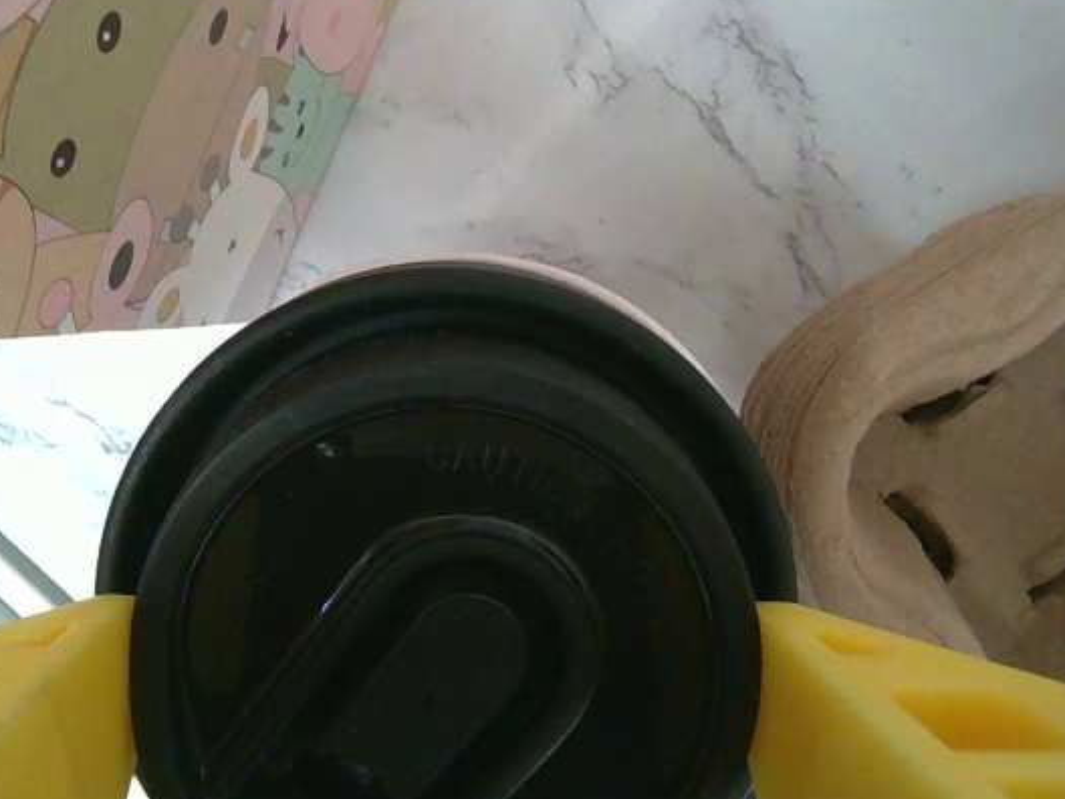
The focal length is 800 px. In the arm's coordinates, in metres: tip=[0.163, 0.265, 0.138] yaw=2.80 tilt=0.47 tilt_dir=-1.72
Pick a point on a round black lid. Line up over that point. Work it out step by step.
Round black lid: at (438, 551)
Going straight down, the gripper lands at: (441, 637)
Gap right in the picture ~ 0.001 m
Gap up in the picture ~ 0.013 m
Picture right, in the arm's axes = (cos(yaw), sin(yaw)) = (cos(2.80), sin(2.80)) = (-0.942, 0.335)
Picture up, in the arm's axes = (-sin(yaw), cos(yaw)) = (-0.335, -0.942)
Move = gap right * picture right + gap up * picture up = 0.001 * (-0.942, 0.335) + 0.013 * (-0.335, -0.942) = (-0.005, -0.012) m
Goal = tip + move = (0.163, 0.265) + (-0.005, -0.012) = (0.158, 0.253) m
Distance to move = sqrt((-0.005)**2 + (-0.012)**2) = 0.013 m
Lined up before the move (within 0.02 m)? 0.013 < 0.02, so yes
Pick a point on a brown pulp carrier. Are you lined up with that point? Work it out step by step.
Brown pulp carrier: at (942, 430)
Going straight down, the gripper lands at: (441, 637)
Gap right in the picture ~ 0.099 m
Gap up in the picture ~ 0.015 m
Picture right, in the arm's axes = (cos(yaw), sin(yaw)) = (cos(2.80), sin(2.80)) = (-0.942, 0.335)
Picture up, in the arm's axes = (-sin(yaw), cos(yaw)) = (-0.335, -0.942)
Move = gap right * picture right + gap up * picture up = 0.099 * (-0.942, 0.335) + 0.015 * (-0.335, -0.942) = (-0.098, 0.019) m
Goal = tip + move = (0.163, 0.265) + (-0.098, 0.019) = (0.065, 0.284) m
Distance to move = sqrt((-0.098)**2 + 0.019**2) = 0.100 m
Lined up (within 0.02 m)? 0.100 >= 0.02, so no
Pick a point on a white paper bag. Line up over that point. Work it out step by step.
White paper bag: at (93, 87)
Going straight down, the gripper lands at: (441, 637)
Gap right in the picture ~ -0.048 m
Gap up in the picture ~ 0.069 m
Picture right, in the arm's axes = (cos(yaw), sin(yaw)) = (cos(2.80), sin(2.80)) = (-0.942, 0.335)
Picture up, in the arm's axes = (-sin(yaw), cos(yaw)) = (-0.335, -0.942)
Move = gap right * picture right + gap up * picture up = -0.048 * (-0.942, 0.335) + 0.069 * (-0.335, -0.942) = (0.022, -0.081) m
Goal = tip + move = (0.163, 0.265) + (0.022, -0.081) = (0.185, 0.184) m
Distance to move = sqrt(0.022**2 + (-0.081)**2) = 0.084 m
Lined up before the move (within 0.02 m)? 0.084 >= 0.02, so no
